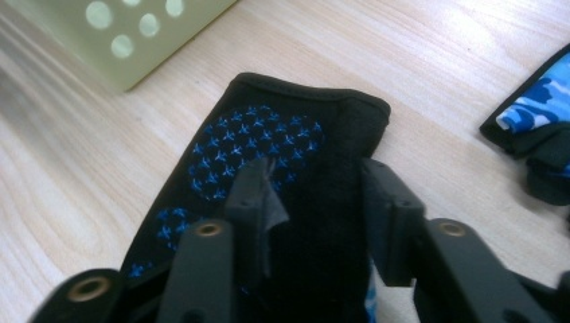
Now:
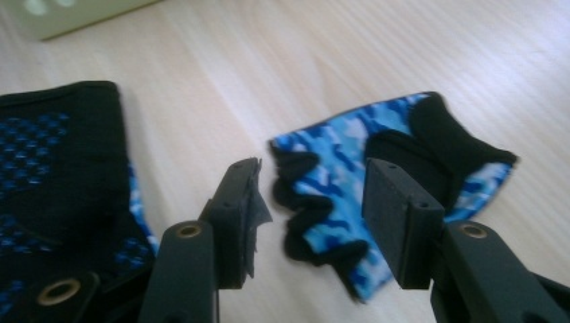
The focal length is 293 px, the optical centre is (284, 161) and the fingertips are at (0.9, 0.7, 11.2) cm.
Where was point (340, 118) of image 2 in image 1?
[558, 67]
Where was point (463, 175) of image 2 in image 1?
out of view
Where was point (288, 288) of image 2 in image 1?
out of view
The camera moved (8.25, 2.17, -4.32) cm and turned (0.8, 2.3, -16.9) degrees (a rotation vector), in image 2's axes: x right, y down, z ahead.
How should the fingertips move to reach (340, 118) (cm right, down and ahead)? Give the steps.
Same point in image 1: (558, 67)
Lens distortion: small
With the camera's turn undone = (558, 67) rotated by (-0.8, -2.3, 16.9) degrees = (550, 153)
Disparity in x = 550 - 340 = 210 px
Pixels from centre = 550 - 284 = 266 px
Depth = (focal length × move right - pixels from centre × move ahead) / disparity = (293 × 8.25 - 266 × (-4.32)) / 210 = (2417.25 - (-1149.12)) / 210 = 3566.37 / 210 = 17.0 cm
Right of the camera = (x - centre x) × depth / focal length = (340 - 284) × 17.0 / 293 = 3.2 cm
Down from the camera = (y - centre y) × depth / focal length = (118 - 161) × 17.0 / 293 = -2.5 cm
Offset = (right, down, depth) - fingertips = (3.2, -2.5, 17.0) - (0.9, 0.7, 11.2) = (2.3, -3.2, 5.8) cm
Between the fingers? no
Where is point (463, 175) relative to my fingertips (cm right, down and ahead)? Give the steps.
Same point in image 1: out of view, so can't triangulate
Depth ≈ 14.9 cm
Right of the camera = (x - centre x) × depth / focal length = (463 - 284) × 14.9 / 293 = 9.1 cm
Down from the camera = (y - centre y) × depth / focal length = (175 - 161) × 14.9 / 293 = 0.7 cm
Offset = (right, down, depth) - fingertips = (9.1, 0.7, 14.9) - (0.9, 0.7, 11.2) = (8.2, 0.0, 3.7) cm
Between the fingers? no
